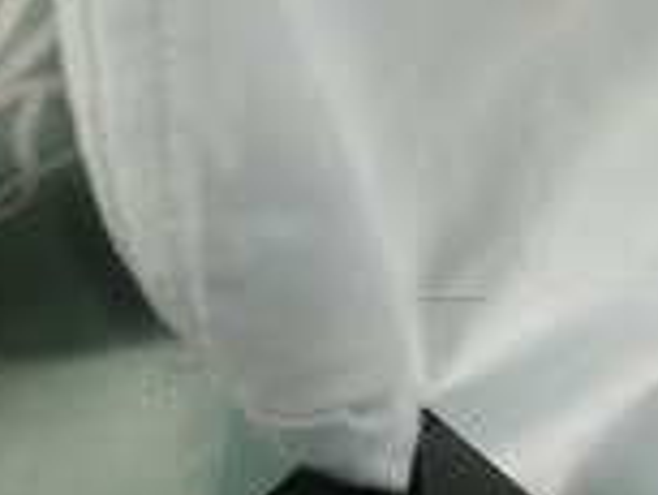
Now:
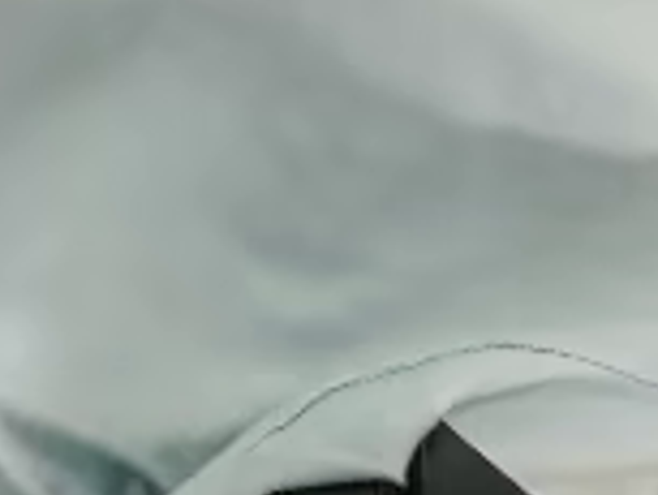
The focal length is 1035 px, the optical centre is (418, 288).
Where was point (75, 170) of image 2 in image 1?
out of view
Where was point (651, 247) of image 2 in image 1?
out of view
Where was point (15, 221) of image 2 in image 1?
out of view
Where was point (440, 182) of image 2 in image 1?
out of view
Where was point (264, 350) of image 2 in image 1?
out of view
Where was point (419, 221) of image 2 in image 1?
out of view
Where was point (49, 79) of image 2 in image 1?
out of view
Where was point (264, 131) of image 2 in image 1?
out of view
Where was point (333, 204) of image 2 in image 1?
out of view
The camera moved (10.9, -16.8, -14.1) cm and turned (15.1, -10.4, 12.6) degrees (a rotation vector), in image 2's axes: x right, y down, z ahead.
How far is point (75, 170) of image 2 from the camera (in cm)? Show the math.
Same point in image 1: out of view, so can't triangulate
Estimated depth: about 21.2 cm
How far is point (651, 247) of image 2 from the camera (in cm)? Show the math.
Same point in image 1: out of view, so can't triangulate
Estimated depth: about 31.8 cm
